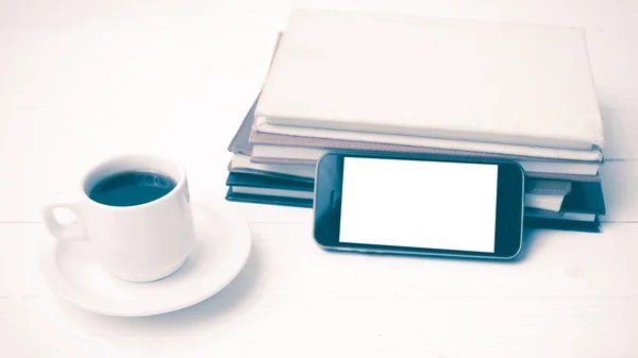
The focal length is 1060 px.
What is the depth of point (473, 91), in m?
0.745
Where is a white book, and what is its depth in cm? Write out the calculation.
Pixel: (434, 84)
Edge pixels: (271, 71), (593, 97)
Size in the image = √((593 - 271)² + (97 - 71)²) = 323 px
True size ≈ 22.9 cm
Depth = focal length · true size / size in the image = 1060 · 22.9 / 323 = 75.2 cm
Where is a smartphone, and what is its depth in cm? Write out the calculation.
Pixel: (419, 205)
Edge pixels: (315, 199), (521, 211)
Size in the image = √((521 - 315)² + (211 - 199)²) = 206 px
True size ≈ 14.1 cm
Depth = focal length · true size / size in the image = 1060 · 14.1 / 206 = 72.6 cm
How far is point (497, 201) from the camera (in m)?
0.719
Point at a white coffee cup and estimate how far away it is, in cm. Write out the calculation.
Pixel: (132, 225)
Edge pixels: (43, 208), (192, 232)
Size in the image = √((192 - 43)² + (232 - 208)²) = 151 px
True size ≈ 9.5 cm
Depth = focal length · true size / size in the image = 1060 · 9.5 / 151 = 66.7 cm
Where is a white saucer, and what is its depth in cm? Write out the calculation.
Pixel: (168, 290)
Edge pixels: (55, 292), (251, 241)
Size in the image = √((251 - 55)² + (292 - 241)²) = 203 px
True size ≈ 13.0 cm
Depth = focal length · true size / size in the image = 1060 · 13.0 / 203 = 67.9 cm
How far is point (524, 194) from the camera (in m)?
0.725
